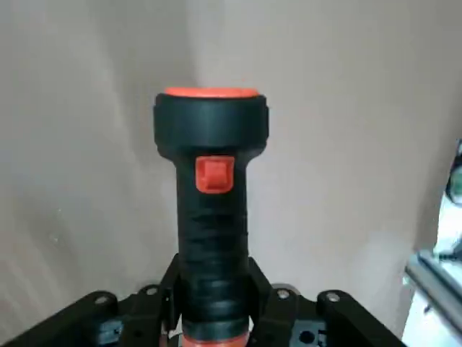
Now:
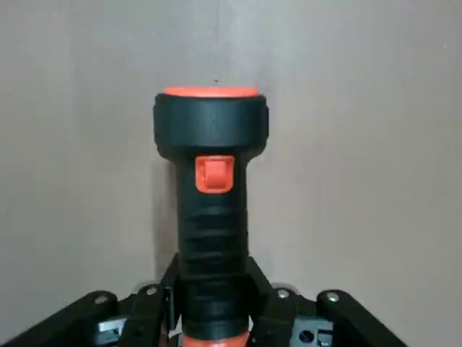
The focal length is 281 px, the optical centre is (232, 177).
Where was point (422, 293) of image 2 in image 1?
[327, 23]
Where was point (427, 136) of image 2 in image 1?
out of view
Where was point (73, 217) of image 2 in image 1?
out of view
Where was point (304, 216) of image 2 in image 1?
out of view
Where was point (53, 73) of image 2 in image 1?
out of view
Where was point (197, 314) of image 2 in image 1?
moved
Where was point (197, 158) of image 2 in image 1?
moved
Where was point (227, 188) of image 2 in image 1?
moved
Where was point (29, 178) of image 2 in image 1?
out of view
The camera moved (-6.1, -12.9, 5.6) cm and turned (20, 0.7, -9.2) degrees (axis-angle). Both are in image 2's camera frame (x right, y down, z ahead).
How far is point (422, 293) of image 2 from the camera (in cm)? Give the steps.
Match in image 1: (327, 23)
Lens distortion: small
With the camera's turn undone = (327, 23) rotated by (-20, -0.7, 9.2) degrees = (327, 148)
Disparity in y = 148 - 293 = -145 px
Pixels from centre = 148 - 177 = -29 px
Depth = (focal length × move down - pixels from centre × move ahead) / disparity = (281 × (-12.9) - (-29) × 5.6) / (-145) = (-3624.9 - (-162.4)) / (-145) = -3462.5 / (-145) = 23.9 cm
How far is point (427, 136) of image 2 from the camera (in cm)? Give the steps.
Match in image 1: out of view, so can't triangulate
Depth by eye ≈ 21.2 cm
